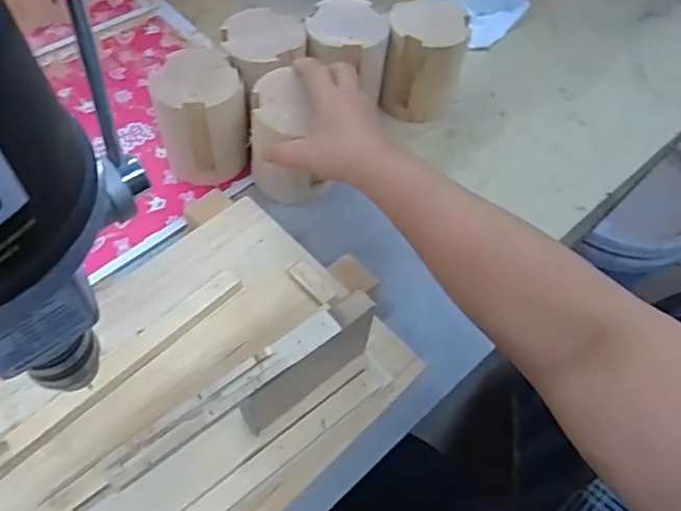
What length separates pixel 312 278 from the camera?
1.487 feet

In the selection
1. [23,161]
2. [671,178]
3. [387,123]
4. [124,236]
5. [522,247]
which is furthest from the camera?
[671,178]

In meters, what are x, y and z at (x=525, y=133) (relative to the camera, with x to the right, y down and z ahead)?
(0.192, -0.129, 0.605)

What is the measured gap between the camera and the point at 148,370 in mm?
414

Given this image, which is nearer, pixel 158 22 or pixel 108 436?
pixel 108 436

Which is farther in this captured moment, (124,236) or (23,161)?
(124,236)

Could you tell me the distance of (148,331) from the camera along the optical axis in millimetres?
427

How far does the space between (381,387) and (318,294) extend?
0.09m

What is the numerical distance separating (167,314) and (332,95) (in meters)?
0.21

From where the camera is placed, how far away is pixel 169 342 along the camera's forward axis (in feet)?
1.40

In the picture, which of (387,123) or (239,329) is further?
(387,123)

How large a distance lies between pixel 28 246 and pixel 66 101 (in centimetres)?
51.2

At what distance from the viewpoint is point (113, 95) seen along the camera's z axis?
0.59 metres

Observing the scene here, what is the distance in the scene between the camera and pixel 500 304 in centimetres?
35.1

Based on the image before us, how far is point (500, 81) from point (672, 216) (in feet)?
1.66

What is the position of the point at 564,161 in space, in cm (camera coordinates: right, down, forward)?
(22.5, -9.6, 58.9)

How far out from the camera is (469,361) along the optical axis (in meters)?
0.46

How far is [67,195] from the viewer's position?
15.8 cm

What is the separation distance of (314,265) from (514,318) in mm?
172

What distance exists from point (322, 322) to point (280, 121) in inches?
7.30

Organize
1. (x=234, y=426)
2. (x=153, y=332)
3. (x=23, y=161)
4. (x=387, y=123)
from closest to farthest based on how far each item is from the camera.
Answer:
(x=23, y=161) < (x=234, y=426) < (x=153, y=332) < (x=387, y=123)

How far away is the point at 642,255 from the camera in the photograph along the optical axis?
94.9cm

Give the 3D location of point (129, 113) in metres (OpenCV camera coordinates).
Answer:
(-0.223, -0.150, 0.589)
